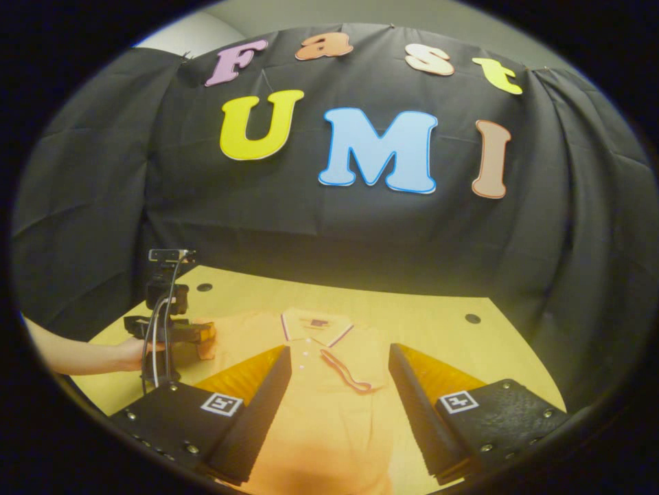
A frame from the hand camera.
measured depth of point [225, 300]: 561 mm
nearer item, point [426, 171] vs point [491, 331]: point [491, 331]
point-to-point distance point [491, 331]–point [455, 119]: 716 mm
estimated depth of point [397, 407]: 260 mm
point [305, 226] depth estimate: 675 mm
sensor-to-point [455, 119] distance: 478 mm
